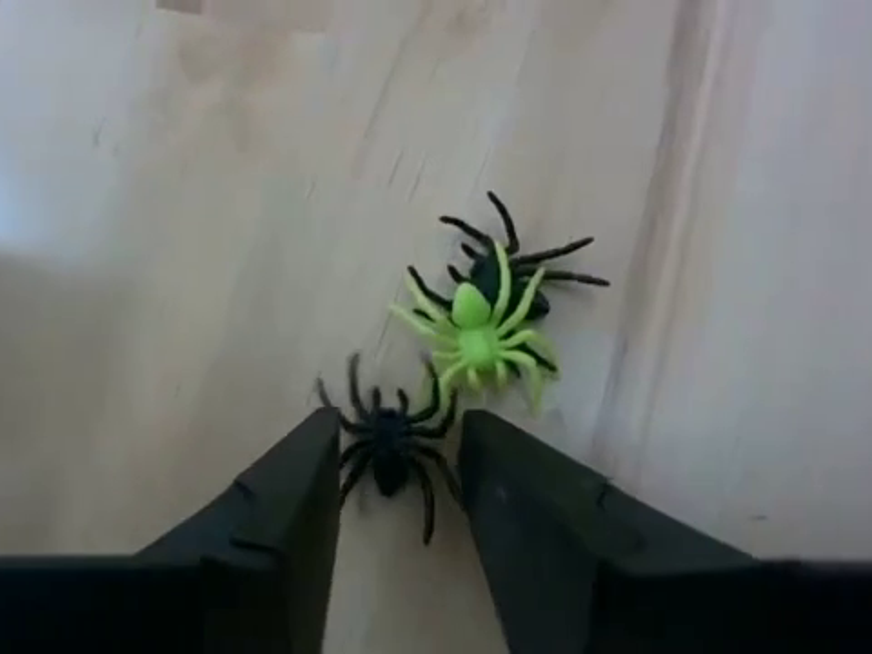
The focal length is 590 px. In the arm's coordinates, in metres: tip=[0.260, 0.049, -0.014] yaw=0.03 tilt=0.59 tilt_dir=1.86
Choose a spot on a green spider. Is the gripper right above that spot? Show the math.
Green spider: pixel (480, 338)
Spot straight below the gripper: (404, 434)
Gap right in the image ≈ 0.013 m
Gap up in the image ≈ 0.016 m
Image right, in the arm's axes = (cos(yaw), sin(yaw)) = (cos(0.03), sin(0.03)) = (1.000, 0.030)
Image up, in the arm's axes = (-sin(yaw), cos(yaw)) = (-0.030, 1.000)
Move = gap right × image right + gap up × image up = 0.013 × (1.000, 0.030) + 0.016 × (-0.030, 1.000) = (0.013, 0.016) m
New position = tip + move = (0.260, 0.049) + (0.013, 0.016) = (0.273, 0.065) m
Length of the move = √(0.013² + 0.016²) = 0.021 m
Lined up (within 0.02 m)? 0.021 ≥ 0.02, so no
